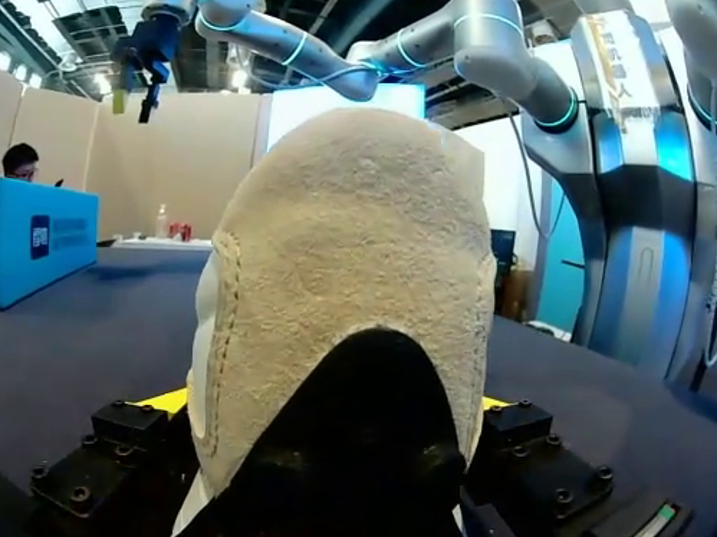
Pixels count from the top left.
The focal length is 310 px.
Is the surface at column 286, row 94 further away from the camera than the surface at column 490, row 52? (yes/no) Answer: yes
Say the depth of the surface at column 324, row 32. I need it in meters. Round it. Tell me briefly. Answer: 3.8 m, roughly.
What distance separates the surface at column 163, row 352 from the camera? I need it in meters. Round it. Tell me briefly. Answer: I'd say 0.2 m.
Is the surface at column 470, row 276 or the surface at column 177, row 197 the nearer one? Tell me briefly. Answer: The surface at column 470, row 276 is closest.
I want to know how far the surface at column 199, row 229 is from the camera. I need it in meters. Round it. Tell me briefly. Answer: 2.0 m from the camera.
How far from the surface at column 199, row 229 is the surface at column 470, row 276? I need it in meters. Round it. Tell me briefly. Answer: The distance is about 2.3 m.
